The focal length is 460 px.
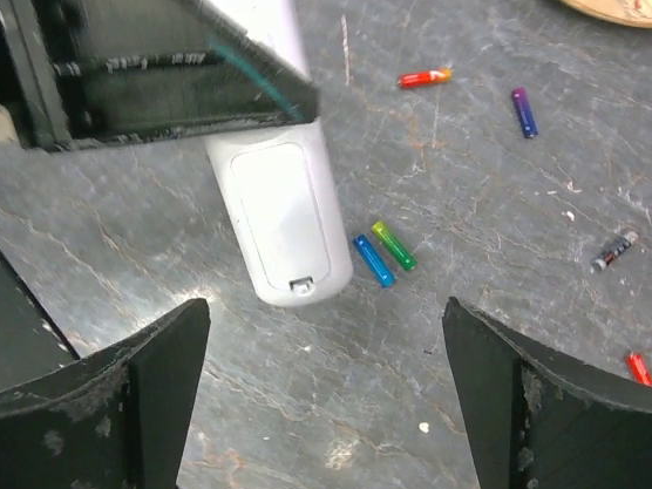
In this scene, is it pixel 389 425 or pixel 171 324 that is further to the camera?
pixel 389 425

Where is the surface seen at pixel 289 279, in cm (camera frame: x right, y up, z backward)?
(-1.6, -1.5, -19.4)

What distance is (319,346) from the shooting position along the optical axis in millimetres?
329

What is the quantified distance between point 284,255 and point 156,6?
9.7cm

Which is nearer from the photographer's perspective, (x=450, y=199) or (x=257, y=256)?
(x=257, y=256)

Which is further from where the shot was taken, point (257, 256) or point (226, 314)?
point (226, 314)

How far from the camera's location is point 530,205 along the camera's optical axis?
365mm

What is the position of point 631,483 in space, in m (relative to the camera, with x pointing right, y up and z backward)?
(0.041, -0.032, -0.059)

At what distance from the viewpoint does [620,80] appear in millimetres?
400

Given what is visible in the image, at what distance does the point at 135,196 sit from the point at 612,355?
1.247 ft

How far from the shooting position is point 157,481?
0.342 feet

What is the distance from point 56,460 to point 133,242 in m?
0.296

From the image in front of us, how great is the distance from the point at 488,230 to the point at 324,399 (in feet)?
0.589

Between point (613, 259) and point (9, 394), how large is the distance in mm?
390

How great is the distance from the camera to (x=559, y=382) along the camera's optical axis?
80 mm

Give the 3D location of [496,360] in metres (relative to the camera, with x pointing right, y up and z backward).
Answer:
(0.039, -0.026, -0.103)

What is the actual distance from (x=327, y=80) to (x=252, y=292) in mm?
187

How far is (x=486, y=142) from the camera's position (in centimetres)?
37.7

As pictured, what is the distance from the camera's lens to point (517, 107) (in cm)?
38.2

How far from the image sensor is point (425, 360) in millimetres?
329

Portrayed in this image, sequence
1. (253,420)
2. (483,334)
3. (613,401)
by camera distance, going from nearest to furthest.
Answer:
(613,401) < (483,334) < (253,420)

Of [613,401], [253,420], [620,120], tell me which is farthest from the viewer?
[620,120]

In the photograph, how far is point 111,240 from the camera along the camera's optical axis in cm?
34.1
